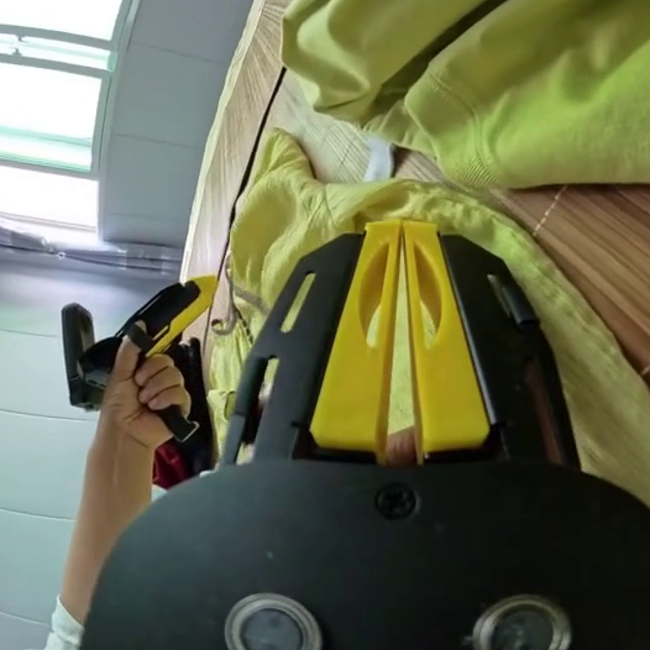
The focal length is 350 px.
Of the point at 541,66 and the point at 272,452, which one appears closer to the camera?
the point at 272,452

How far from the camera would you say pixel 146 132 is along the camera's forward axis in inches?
84.80

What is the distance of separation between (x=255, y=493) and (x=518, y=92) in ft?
0.587

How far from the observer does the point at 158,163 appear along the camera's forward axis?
7.732 feet

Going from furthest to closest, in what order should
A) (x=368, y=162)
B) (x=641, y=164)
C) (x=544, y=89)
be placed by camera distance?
(x=368, y=162) → (x=544, y=89) → (x=641, y=164)

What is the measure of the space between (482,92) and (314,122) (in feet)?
1.038

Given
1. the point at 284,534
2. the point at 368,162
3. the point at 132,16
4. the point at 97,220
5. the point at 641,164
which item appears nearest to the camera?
the point at 284,534

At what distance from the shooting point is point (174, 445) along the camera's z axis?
3.563 ft

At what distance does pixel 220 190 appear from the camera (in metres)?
0.990

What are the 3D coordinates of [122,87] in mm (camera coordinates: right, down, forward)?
(-1526, -1502, 1862)

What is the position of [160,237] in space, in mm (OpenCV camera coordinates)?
(-1485, -687, 2874)

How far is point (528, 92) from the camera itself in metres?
0.111

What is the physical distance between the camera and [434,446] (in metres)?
0.064

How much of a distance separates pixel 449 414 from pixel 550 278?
0.105m

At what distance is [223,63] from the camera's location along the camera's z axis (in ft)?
6.241

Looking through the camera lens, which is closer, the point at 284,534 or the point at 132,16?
the point at 284,534

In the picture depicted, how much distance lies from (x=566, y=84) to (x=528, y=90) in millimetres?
28

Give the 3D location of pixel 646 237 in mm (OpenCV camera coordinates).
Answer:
(124, -28, 92)

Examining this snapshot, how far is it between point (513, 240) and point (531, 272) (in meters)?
0.022

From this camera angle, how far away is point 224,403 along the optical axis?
70.7cm

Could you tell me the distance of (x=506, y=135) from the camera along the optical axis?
11.9 cm

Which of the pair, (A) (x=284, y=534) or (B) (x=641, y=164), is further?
(B) (x=641, y=164)

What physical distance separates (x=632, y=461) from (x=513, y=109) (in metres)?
0.165
